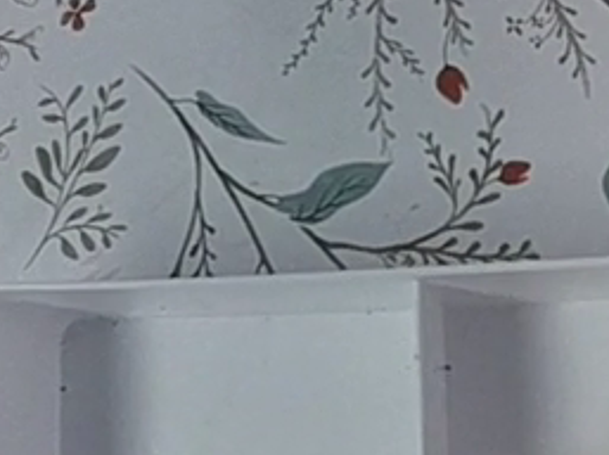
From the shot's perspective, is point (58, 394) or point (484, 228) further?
point (58, 394)

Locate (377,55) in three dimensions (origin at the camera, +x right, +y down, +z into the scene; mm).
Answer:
(18, -44, 202)

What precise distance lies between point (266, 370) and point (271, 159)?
0.052 meters

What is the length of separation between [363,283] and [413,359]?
0.033 metres

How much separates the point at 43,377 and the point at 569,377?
0.129m

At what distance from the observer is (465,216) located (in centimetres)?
18.6

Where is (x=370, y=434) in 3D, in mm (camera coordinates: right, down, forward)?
(14, 47, 181)

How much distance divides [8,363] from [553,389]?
4.99 inches

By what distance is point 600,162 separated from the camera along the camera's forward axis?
0.180 meters

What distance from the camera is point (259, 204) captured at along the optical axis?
0.202m

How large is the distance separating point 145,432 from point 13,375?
0.036m

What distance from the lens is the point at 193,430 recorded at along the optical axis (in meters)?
0.193

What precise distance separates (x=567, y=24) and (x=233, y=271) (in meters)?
0.103

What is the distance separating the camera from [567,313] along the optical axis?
0.173 m

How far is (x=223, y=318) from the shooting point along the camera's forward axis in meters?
0.197

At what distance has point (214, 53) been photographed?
0.709 feet

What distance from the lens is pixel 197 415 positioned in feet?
0.634

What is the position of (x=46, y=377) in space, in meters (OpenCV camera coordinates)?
(-0.067, 0.038, 0.200)

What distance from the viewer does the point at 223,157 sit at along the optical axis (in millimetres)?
208
